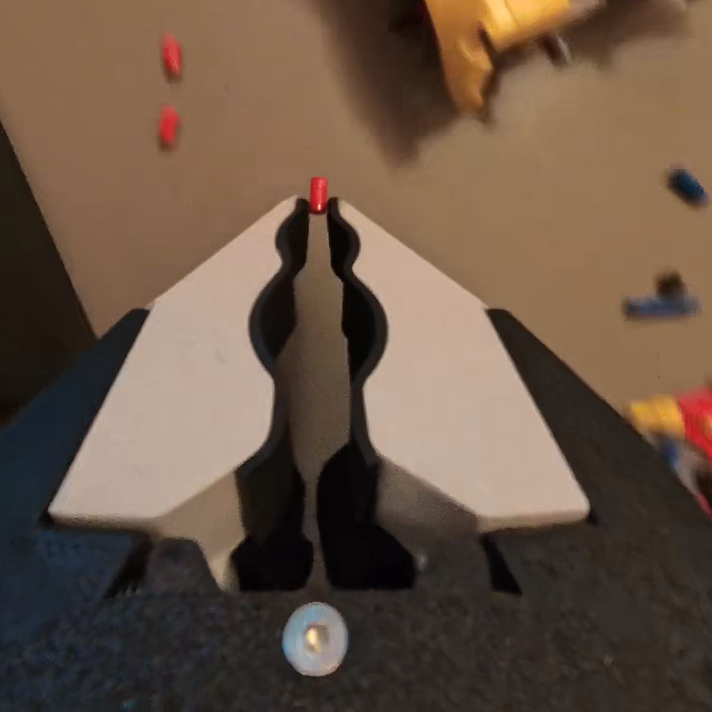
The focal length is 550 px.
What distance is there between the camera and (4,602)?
0.059 meters

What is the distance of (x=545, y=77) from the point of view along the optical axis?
7.12 inches

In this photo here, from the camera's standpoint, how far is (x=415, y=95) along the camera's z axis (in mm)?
176

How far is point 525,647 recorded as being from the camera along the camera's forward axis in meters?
0.055

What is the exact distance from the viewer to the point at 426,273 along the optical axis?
0.344 ft

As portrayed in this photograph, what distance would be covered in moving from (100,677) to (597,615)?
4.7cm

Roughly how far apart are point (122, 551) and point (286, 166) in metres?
0.140

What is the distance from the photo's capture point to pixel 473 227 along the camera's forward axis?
0.184 metres

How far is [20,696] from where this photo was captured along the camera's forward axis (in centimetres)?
5.0

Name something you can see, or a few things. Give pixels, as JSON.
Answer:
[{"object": "small red pin", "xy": [317, 195]}]

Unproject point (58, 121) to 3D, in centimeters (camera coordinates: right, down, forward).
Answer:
(-9.8, -7.8, 16.2)

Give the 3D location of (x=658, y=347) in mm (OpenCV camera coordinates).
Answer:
(104, -7, 197)

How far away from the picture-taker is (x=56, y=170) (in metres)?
0.164

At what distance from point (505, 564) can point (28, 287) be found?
0.499ft
